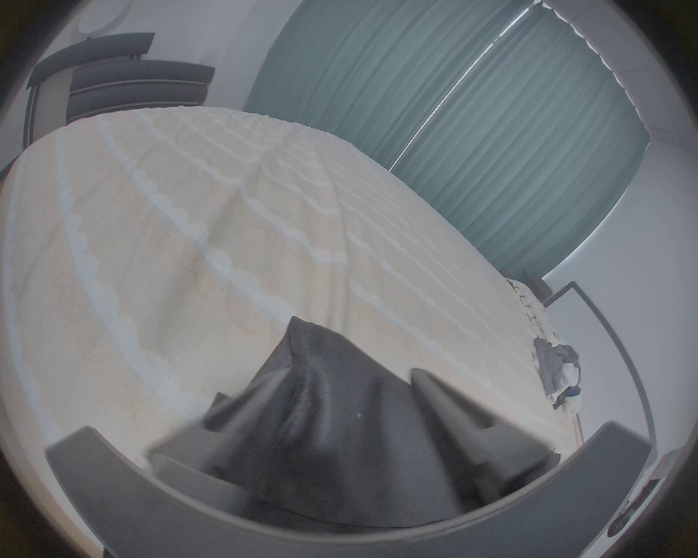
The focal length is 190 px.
measured depth of the point at (220, 264):
0.12 m
depth at the point at (385, 284):
0.21 m
the point at (183, 359) z distance from camera:
0.07 m
lens-to-point at (303, 315) distance:
0.13 m
additional distance the point at (315, 132) beyond the point at (183, 223):
0.57 m
the point at (214, 211) range from camera:
0.14 m
dist the point at (183, 223) to the point at (315, 132):
0.82 m
real distance the point at (220, 264) to the point at (303, 315):
0.07 m
